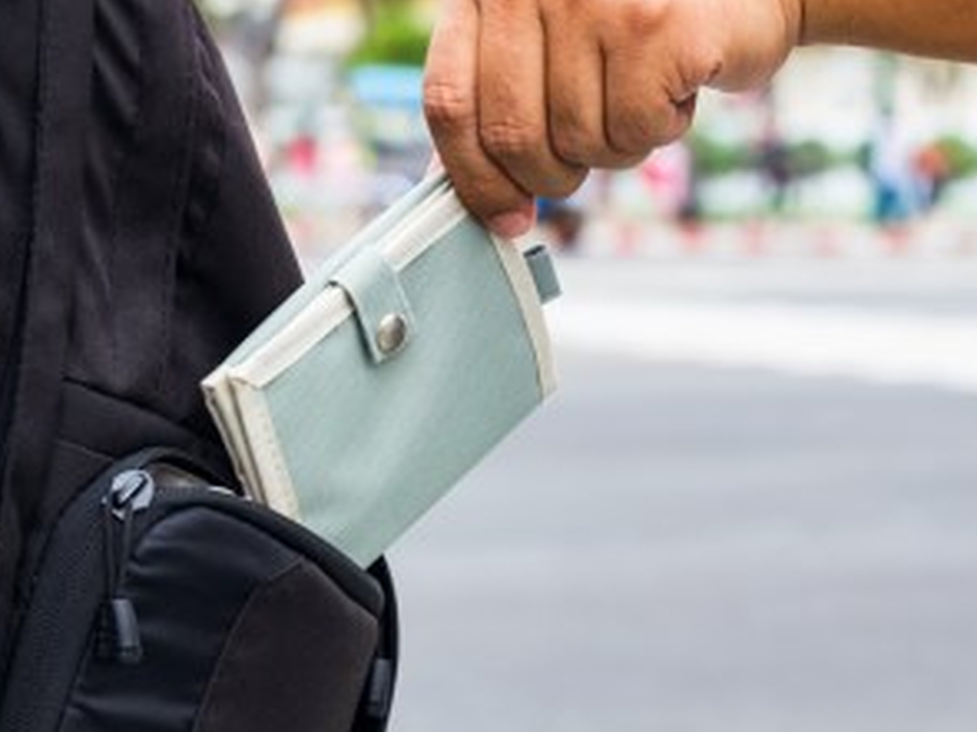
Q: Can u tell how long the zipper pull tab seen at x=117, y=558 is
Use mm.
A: It's about 49 mm long.
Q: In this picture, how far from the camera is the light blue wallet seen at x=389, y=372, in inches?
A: 52.4 in, roughly.
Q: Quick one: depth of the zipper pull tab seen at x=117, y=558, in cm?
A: That's 125.8 cm.
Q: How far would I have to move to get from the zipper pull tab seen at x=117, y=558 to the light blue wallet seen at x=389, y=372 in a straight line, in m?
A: Somewhere around 0.113 m.
